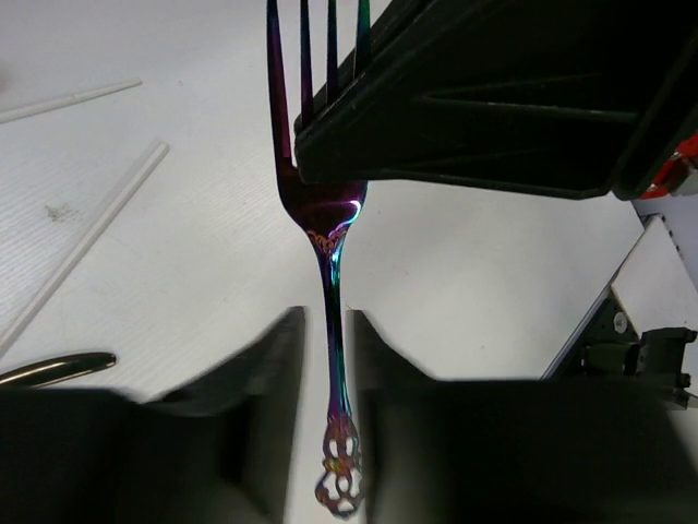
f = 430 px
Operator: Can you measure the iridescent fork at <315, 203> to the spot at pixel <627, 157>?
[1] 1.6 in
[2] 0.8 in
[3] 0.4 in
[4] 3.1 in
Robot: 4
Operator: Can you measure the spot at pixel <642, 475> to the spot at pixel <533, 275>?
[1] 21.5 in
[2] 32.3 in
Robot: 1
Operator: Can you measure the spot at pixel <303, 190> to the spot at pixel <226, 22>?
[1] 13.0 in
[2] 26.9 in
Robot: 1
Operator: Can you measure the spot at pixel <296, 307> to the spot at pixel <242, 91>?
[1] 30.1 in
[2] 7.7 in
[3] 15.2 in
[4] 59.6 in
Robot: 2
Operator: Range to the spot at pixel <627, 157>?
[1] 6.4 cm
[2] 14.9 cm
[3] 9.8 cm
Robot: 3
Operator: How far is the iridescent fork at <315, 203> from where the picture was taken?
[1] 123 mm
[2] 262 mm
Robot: 1
